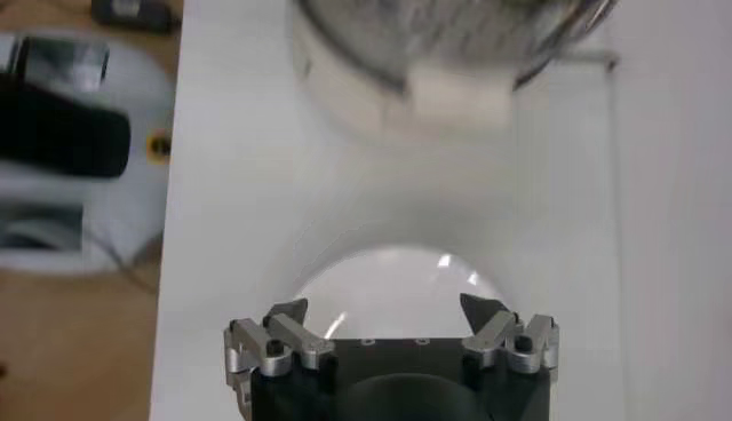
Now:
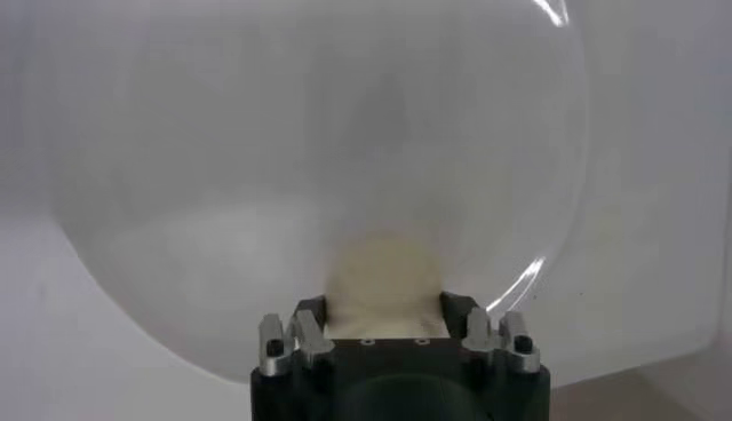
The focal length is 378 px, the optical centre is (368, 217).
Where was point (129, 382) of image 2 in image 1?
out of view
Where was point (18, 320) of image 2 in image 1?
out of view
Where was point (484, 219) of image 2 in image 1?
out of view
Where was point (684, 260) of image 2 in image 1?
out of view
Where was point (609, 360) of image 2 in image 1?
out of view
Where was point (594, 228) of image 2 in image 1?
out of view
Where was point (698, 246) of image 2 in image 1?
out of view
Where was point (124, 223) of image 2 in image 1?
out of view
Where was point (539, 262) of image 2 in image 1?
out of view
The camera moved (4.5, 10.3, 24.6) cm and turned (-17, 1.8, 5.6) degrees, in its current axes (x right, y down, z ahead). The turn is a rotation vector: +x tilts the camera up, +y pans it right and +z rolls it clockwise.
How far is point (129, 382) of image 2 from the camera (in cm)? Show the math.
In image 1: out of view, so can't triangulate
Depth ≈ 22.4 cm
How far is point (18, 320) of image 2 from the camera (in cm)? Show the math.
In image 1: out of view, so can't triangulate
Depth ≈ 20.8 cm
